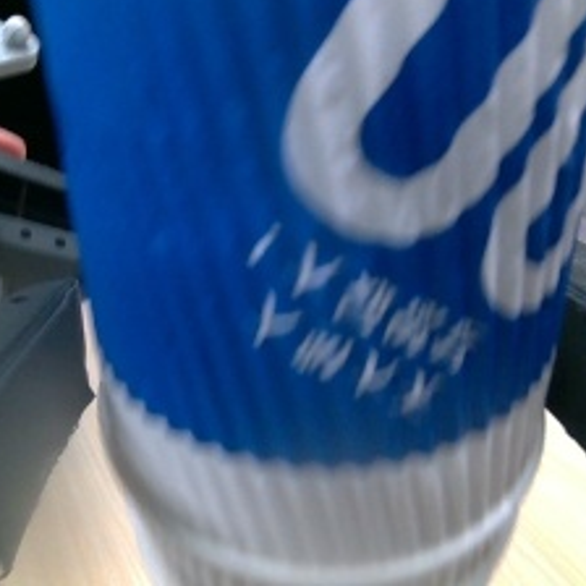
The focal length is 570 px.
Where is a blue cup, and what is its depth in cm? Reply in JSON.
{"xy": [296, 221], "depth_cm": 4.6}
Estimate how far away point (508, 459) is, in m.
0.07
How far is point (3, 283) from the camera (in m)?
0.18
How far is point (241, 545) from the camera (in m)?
0.06
